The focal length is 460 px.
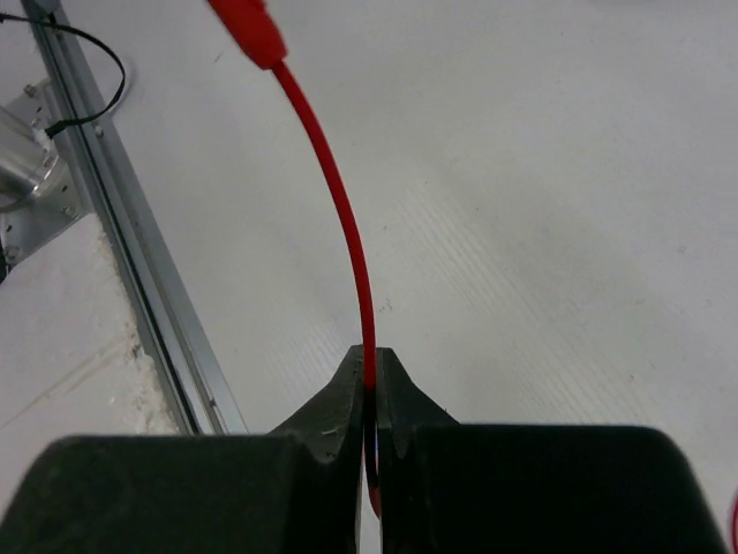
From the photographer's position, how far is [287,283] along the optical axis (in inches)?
12.06

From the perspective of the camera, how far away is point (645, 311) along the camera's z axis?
241mm

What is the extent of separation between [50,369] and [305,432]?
33.8 centimetres

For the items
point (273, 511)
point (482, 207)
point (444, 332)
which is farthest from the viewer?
point (482, 207)

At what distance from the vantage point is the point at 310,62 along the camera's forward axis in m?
0.38

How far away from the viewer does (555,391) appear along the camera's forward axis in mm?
239

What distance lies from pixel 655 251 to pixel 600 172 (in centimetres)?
5.8

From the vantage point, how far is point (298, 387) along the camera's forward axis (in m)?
0.28

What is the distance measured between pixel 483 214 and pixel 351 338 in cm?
11.4

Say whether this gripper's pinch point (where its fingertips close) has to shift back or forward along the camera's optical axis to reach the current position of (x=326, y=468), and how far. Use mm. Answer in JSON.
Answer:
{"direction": "back", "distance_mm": 104}

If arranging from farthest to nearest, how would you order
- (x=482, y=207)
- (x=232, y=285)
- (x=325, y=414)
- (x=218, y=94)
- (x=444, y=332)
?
(x=218, y=94) > (x=232, y=285) > (x=482, y=207) > (x=444, y=332) > (x=325, y=414)

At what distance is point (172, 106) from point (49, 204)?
0.14 meters

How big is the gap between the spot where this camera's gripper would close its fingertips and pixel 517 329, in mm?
135

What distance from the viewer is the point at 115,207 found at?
0.38m

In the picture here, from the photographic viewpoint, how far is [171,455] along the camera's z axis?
33 mm

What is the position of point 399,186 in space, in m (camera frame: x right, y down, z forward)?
(0.017, -0.064, 0.309)

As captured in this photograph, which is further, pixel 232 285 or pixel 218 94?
pixel 218 94

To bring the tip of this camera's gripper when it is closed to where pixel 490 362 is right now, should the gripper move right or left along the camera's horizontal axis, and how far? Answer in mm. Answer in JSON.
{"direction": "right", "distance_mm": 67}

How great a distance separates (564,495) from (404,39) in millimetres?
383

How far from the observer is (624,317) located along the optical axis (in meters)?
0.24

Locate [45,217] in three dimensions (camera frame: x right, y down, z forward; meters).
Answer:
(-0.281, -0.054, 0.383)

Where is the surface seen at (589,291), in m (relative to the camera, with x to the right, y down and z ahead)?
(0.120, 0.006, 0.252)

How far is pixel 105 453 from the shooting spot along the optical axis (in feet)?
0.11

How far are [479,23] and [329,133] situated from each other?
0.462 feet

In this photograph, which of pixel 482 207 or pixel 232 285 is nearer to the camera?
pixel 482 207

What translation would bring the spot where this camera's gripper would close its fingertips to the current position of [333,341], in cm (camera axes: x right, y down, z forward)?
(-2.3, 1.4, 13.4)

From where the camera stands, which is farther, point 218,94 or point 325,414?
point 218,94
